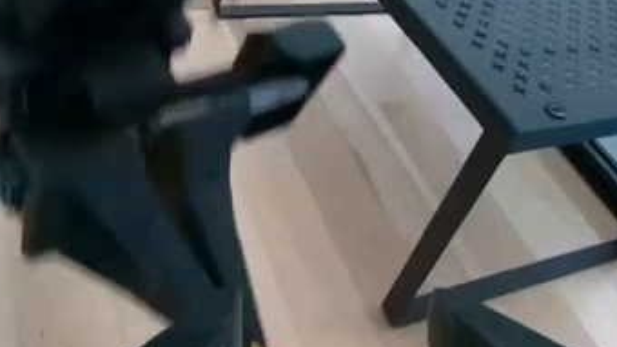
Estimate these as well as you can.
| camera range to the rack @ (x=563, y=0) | 13 in |
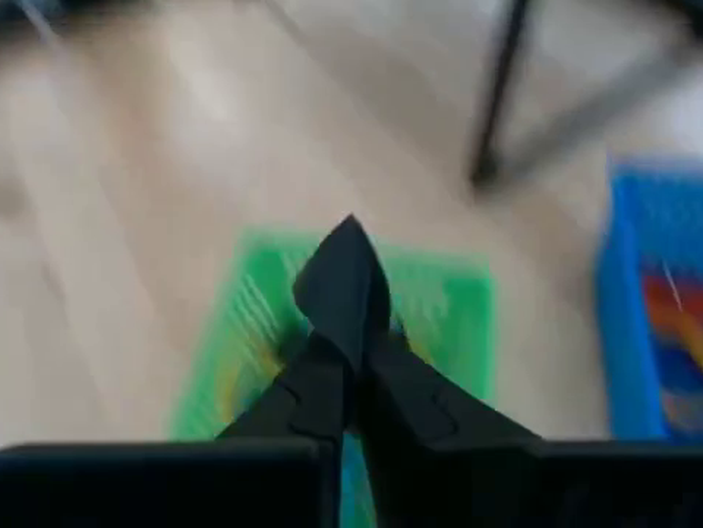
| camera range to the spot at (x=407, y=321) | 9 in |
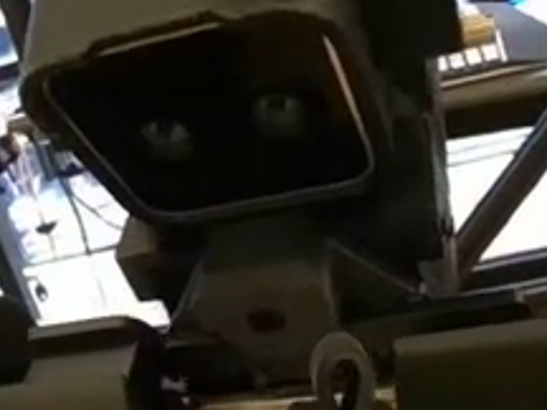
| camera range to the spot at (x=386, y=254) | 6 in |
